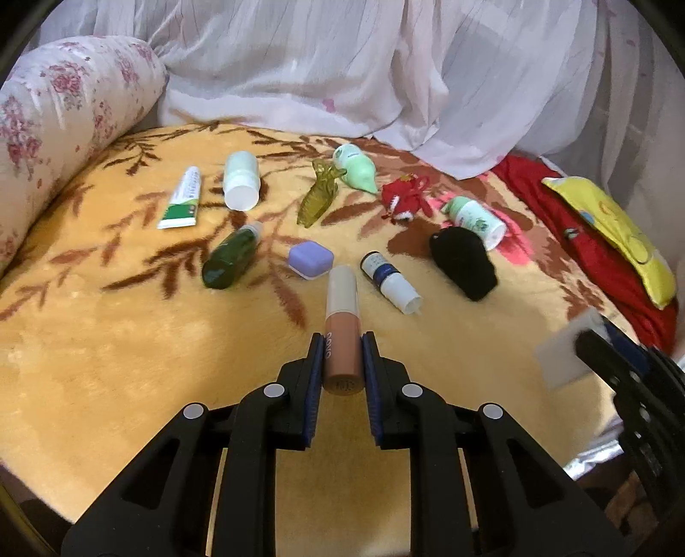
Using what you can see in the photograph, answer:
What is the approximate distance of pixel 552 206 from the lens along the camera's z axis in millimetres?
445

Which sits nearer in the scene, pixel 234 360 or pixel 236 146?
pixel 234 360

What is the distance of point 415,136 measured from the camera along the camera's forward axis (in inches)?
19.28

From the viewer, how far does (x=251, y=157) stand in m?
0.265

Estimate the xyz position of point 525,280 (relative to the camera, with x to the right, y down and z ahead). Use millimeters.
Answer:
(237, 4, 288)

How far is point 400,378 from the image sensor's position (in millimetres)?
89

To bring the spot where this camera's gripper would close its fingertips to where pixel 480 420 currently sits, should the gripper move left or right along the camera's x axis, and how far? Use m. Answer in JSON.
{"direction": "right", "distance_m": 0.040}

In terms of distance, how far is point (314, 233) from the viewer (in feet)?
0.853

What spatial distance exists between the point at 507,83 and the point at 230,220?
64.6 cm

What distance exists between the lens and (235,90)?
41.9cm

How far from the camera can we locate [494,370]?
0.155m

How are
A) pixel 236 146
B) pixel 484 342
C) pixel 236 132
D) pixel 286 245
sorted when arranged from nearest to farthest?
pixel 484 342 < pixel 286 245 < pixel 236 146 < pixel 236 132

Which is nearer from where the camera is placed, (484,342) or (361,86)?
(484,342)

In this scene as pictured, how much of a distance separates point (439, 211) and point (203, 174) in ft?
1.090

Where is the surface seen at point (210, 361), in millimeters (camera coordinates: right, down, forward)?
(-73, 45, 125)

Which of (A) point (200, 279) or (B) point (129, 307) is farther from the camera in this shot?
(A) point (200, 279)

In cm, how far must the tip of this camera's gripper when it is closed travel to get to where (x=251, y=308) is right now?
7.1

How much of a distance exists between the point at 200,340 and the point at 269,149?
1.184 feet

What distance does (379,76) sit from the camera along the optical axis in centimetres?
40.1

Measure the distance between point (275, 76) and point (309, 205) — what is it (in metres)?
0.378

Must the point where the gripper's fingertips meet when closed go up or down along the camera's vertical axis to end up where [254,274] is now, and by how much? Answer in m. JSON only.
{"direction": "up", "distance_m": 0.037}

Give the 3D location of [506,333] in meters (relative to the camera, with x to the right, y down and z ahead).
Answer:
(0.139, 0.047, 0.192)

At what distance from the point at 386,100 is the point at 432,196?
0.841 ft

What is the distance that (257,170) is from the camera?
264 millimetres

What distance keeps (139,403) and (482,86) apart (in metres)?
0.741

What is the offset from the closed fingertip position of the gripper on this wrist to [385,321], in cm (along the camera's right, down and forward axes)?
(2.8, -0.4, 5.0)

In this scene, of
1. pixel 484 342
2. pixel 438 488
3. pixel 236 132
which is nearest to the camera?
pixel 438 488
